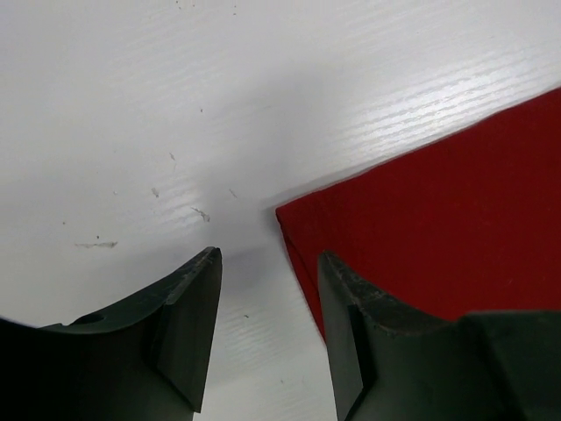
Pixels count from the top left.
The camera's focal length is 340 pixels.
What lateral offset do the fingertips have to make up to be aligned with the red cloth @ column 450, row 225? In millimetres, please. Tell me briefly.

About 101 millimetres to the right.

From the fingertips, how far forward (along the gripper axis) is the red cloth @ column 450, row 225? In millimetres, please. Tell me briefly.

Around 35 millimetres forward.

